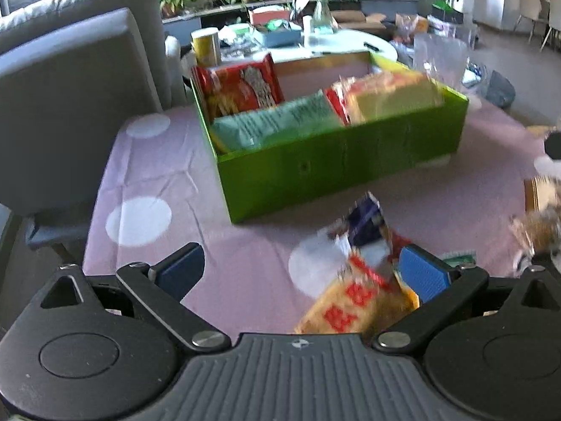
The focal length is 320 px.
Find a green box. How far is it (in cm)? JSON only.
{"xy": [273, 178], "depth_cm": 26.0}
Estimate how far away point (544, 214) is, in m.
0.22
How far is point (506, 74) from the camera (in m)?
2.17
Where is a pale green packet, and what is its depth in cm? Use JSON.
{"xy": [308, 115], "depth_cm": 30.0}
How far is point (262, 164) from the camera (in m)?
0.25
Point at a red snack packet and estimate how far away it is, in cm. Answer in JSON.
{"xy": [244, 87], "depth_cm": 37.8}
